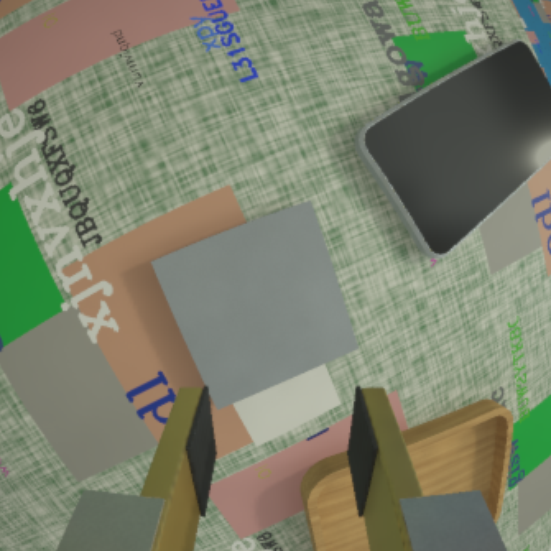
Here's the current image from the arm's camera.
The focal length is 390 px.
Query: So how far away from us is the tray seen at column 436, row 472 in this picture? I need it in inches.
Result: 7.7
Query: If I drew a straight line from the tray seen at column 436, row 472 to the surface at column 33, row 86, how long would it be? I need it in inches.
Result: 11.4
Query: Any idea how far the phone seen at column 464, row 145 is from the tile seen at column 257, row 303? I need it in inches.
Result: 5.0
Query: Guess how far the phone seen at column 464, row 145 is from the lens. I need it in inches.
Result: 6.8
